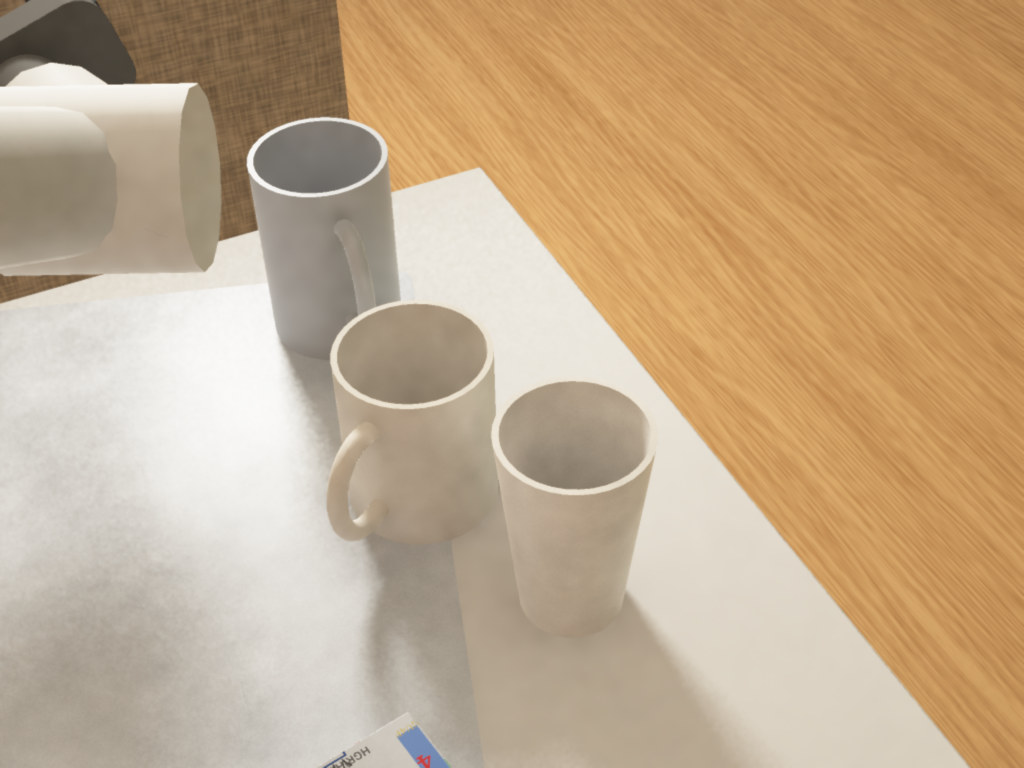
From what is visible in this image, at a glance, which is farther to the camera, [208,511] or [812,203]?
[812,203]

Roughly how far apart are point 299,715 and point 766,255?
1326mm

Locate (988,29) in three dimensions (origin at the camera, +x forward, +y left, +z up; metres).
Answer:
(2.265, -0.771, 0.573)

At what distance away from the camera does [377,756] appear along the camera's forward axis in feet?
1.880

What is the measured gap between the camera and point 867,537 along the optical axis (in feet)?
4.887

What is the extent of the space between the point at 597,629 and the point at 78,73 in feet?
1.142

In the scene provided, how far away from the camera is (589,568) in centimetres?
61.8

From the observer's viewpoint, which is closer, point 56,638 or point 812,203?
point 56,638

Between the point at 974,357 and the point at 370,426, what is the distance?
1.218 metres

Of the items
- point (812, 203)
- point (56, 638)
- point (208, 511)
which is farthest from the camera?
point (812, 203)

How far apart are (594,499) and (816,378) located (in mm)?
1140

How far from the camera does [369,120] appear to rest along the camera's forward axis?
82.55 inches

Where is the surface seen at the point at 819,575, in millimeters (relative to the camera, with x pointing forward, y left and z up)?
(1453, -319, -199)

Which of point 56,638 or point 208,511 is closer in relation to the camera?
point 56,638

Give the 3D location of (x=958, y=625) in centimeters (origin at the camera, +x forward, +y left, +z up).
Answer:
(140.4, -44.8, -24.2)

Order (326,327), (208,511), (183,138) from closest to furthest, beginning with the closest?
(183,138) < (208,511) < (326,327)

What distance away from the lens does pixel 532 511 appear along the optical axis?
595 mm

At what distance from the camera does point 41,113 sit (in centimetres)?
53.7

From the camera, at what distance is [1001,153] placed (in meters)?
2.008

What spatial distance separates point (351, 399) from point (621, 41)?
5.638 feet

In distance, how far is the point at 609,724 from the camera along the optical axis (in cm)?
62.6

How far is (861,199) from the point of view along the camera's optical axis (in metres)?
1.932

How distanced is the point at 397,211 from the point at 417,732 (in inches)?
16.49
